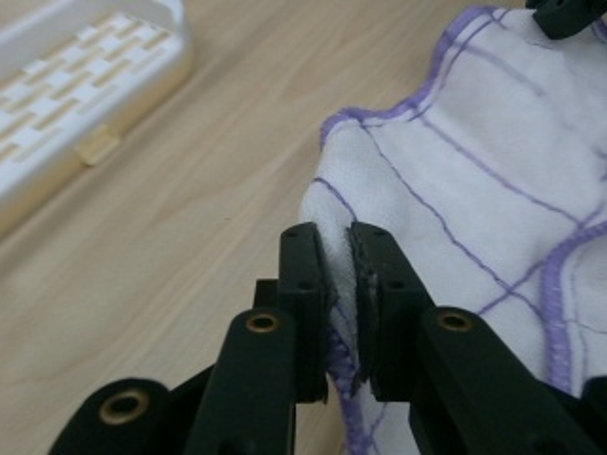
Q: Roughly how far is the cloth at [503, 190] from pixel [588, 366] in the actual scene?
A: The cloth at [503, 190] and pixel [588, 366] are 8.5cm apart.
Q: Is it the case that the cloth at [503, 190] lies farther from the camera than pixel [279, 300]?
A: yes
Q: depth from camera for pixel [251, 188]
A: Pixel [251, 188] lies at roughly 16.7cm from the camera.
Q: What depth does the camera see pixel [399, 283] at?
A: From the viewpoint of this photo, pixel [399, 283] is 8.1cm away.
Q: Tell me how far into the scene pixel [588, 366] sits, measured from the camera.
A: Pixel [588, 366] appears at a camera distance of 11.7cm.
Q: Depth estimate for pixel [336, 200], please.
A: Along the camera's viewing axis, pixel [336, 200] is 15.2cm out.
